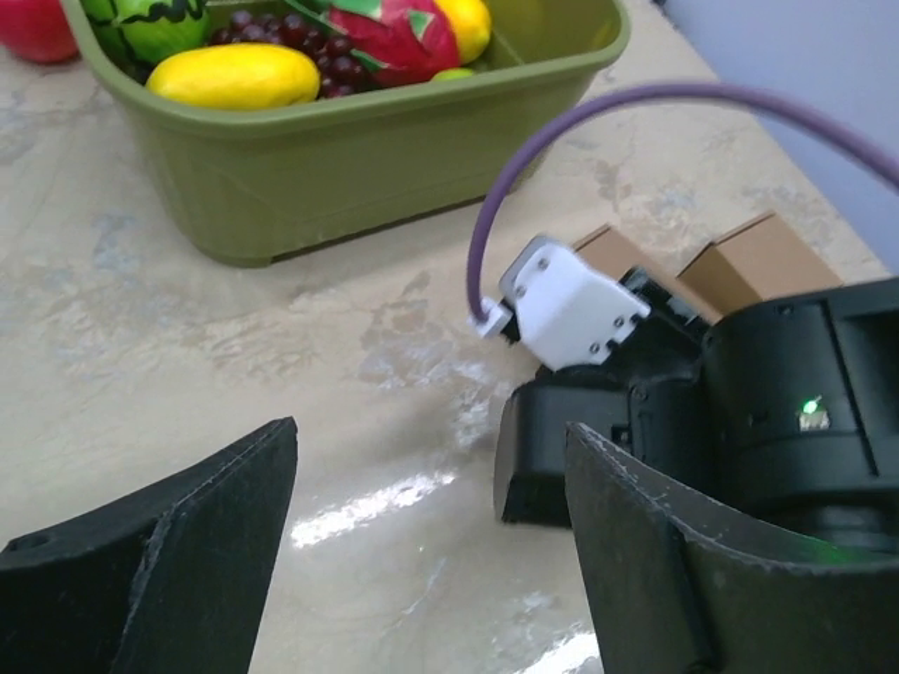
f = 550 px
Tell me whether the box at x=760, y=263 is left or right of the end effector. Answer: Right.
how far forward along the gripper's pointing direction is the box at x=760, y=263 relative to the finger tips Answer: 29.5 centimetres.
